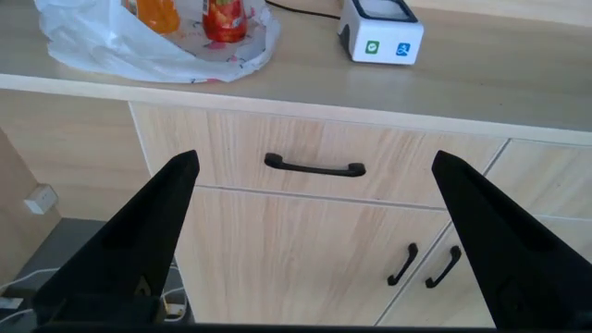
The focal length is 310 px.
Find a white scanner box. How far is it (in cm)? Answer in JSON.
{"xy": [381, 28], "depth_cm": 40.5}
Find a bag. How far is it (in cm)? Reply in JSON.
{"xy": [102, 41], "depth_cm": 28.2}
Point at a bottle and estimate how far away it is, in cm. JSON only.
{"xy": [225, 17], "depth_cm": 41.9}
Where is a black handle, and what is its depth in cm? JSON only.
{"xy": [274, 160], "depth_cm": 38.1}
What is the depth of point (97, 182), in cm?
109.8
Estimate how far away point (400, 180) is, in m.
0.41
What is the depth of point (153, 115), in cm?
35.7
